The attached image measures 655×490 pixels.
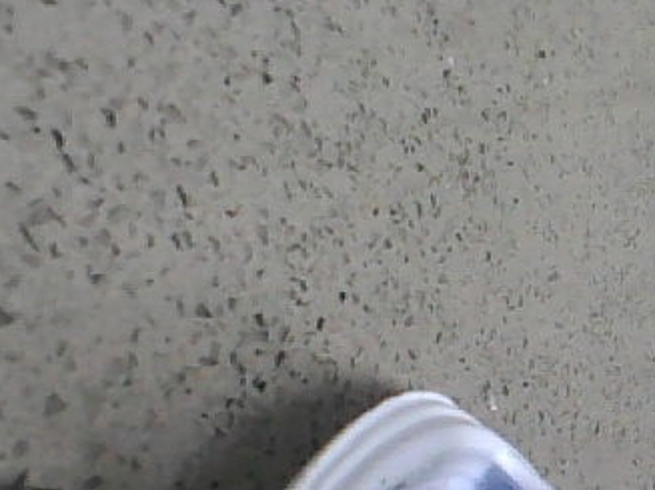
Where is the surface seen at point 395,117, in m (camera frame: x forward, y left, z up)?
(0.201, -0.014, 0.026)

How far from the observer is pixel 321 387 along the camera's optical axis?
0.17 m

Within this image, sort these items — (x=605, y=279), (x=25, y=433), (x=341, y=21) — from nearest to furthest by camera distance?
(x=25, y=433), (x=341, y=21), (x=605, y=279)

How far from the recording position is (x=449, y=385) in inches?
8.10

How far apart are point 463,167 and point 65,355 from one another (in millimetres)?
110

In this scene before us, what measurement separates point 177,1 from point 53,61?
0.088 feet

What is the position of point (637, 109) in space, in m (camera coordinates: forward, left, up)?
(0.305, -0.097, 0.043)

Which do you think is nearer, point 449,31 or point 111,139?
point 111,139

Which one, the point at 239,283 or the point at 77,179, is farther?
the point at 239,283

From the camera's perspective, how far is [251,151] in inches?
6.63

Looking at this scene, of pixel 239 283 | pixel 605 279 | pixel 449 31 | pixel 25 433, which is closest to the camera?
pixel 25 433

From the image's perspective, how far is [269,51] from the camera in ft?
0.57

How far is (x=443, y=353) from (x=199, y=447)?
0.07 m

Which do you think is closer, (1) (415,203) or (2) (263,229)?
(2) (263,229)

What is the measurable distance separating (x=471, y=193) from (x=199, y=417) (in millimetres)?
94

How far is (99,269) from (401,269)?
72mm

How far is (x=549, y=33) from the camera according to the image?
0.26 metres

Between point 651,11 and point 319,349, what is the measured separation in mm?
207

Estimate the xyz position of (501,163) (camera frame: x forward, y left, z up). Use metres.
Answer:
(0.233, -0.041, 0.020)

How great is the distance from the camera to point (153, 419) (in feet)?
0.48

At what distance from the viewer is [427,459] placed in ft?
0.50

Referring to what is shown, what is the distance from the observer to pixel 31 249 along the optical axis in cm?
13.5

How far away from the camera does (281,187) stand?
173 mm
